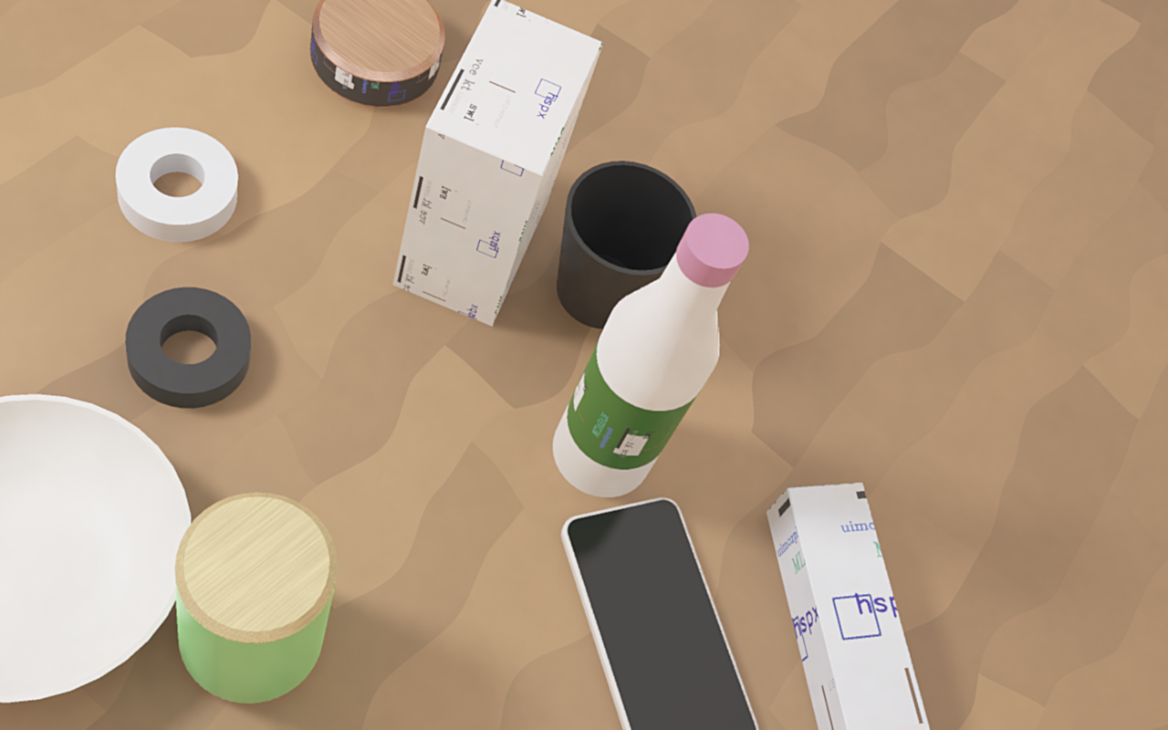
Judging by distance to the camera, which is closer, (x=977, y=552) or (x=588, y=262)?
(x=588, y=262)

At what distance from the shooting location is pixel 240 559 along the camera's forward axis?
678 millimetres

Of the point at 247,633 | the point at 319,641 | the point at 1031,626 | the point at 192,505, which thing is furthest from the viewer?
the point at 1031,626

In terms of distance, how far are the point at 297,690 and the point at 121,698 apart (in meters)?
0.088

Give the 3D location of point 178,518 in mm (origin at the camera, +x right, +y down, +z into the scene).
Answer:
(-210, 80, 759)

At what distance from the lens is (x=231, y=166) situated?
88.5 cm

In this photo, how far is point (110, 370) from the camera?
32.54 inches

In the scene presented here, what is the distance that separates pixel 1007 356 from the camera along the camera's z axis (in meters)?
0.971

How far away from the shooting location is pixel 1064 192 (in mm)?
1052

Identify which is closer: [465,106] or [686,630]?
[465,106]

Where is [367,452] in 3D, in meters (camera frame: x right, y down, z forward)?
(-0.124, 0.050, 0.837)

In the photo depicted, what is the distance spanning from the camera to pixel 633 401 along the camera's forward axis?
29.69 inches

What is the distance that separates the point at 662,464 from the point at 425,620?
0.173m

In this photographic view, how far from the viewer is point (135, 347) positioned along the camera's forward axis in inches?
32.11

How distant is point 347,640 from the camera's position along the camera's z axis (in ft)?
2.571

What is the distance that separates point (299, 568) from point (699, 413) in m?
0.303

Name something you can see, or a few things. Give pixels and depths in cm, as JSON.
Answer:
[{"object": "can", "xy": [377, 49], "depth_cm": 93.1}, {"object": "bottle", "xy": [650, 364], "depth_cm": 72.9}]

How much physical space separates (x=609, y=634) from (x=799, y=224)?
1.074 feet
